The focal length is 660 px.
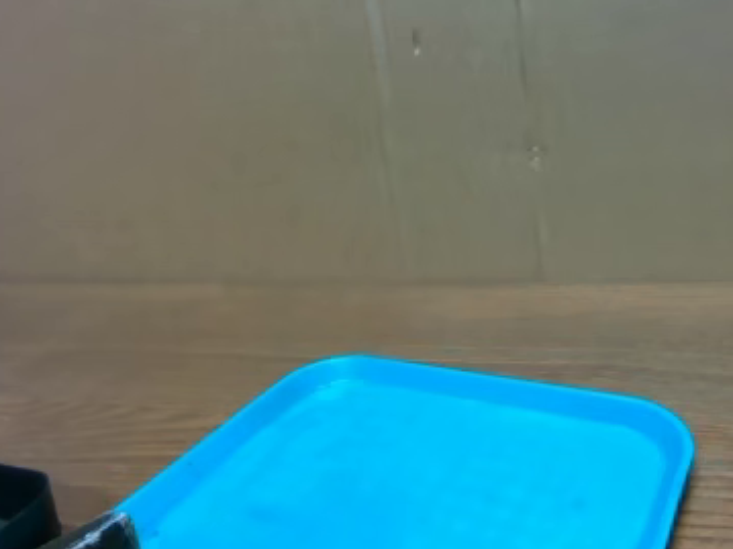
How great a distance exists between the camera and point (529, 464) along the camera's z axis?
1.243 feet

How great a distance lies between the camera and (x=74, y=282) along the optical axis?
3.045 feet

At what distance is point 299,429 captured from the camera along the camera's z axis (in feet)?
1.54

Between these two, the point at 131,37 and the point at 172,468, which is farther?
the point at 131,37

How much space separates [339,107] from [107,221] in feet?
1.22

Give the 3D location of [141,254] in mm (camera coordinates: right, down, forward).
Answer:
(-273, -24, 866)

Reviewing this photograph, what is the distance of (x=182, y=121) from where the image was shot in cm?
75.9

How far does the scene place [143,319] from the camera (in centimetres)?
75.0

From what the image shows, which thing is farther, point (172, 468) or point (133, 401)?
point (133, 401)

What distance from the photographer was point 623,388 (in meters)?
0.44

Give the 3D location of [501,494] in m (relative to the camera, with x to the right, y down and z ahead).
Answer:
(0.076, 0.124, 0.360)

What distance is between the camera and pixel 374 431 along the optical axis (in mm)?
446

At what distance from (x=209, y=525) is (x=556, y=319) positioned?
0.32 metres

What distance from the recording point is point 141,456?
0.49 m

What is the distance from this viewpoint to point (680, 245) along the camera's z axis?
0.56m

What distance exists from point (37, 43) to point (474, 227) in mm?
543

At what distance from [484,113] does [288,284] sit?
297 millimetres

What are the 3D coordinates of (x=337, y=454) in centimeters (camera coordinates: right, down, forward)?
(-1.7, 11.7, 43.3)

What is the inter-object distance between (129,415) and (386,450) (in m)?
0.24

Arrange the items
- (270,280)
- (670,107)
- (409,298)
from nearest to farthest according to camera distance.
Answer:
(670,107)
(409,298)
(270,280)

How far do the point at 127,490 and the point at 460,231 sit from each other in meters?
0.37

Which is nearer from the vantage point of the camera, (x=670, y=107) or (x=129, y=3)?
(x=670, y=107)

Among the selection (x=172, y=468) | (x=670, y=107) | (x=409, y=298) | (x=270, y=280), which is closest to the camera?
(x=172, y=468)
